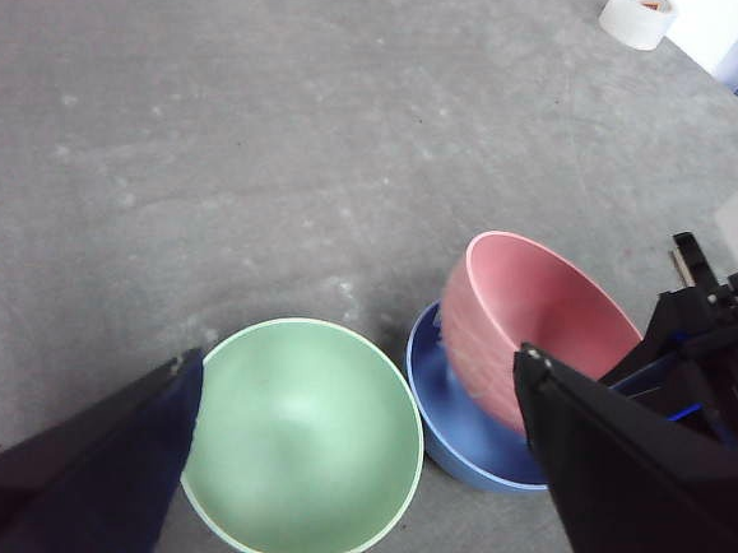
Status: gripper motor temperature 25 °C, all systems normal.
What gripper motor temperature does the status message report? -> 25 °C
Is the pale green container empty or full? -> The pale green container is empty.
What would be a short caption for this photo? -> Colourful bowls on a grey surface
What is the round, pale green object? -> A bowl
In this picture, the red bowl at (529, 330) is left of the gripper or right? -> Hmm, right.
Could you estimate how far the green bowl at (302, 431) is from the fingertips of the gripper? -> Estimated at 311 millimetres.
